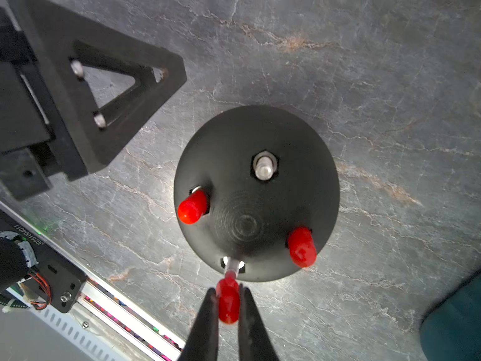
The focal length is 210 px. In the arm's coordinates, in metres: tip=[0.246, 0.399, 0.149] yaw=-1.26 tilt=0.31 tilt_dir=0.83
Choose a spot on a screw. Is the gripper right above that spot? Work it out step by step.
Screw: at (75, 64)
Going straight down, the gripper lands at: (227, 302)
Error right in the image ≈ -0.068 m
Error up in the image ≈ 0.096 m
Image right, in the arm's axes = (cos(yaw), sin(yaw)) = (cos(-1.26), sin(-1.26)) = (0.306, -0.952)
Image up, in the arm's axes = (-sin(yaw), cos(yaw)) = (0.952, 0.306)
Move = error right × image right + error up × image up = -0.068 × (0.306, -0.952) + 0.096 × (0.952, 0.306) = (0.071, 0.094) m
Goal = tip + move = (0.246, 0.399) + (0.071, 0.094) = (0.317, 0.493) m
Length of the move = √(0.071² + 0.094²) = 0.118 m
Lined up (within 0.02 m)? 0.118 ≥ 0.02, so no
